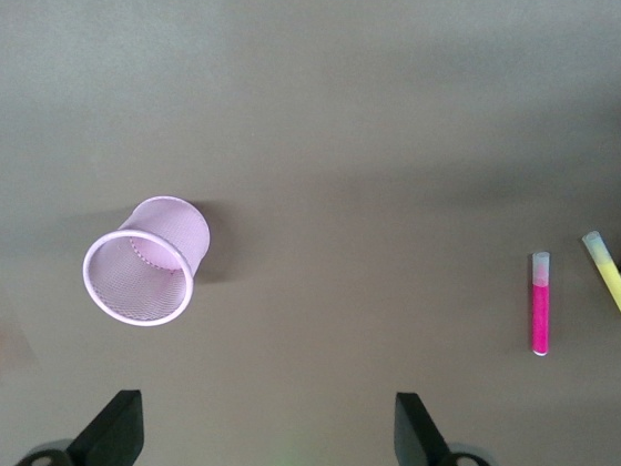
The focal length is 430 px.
L/R offset to the pink marker:
Right: 27.7 cm.
the pink marker observed depth:
46.8 cm.
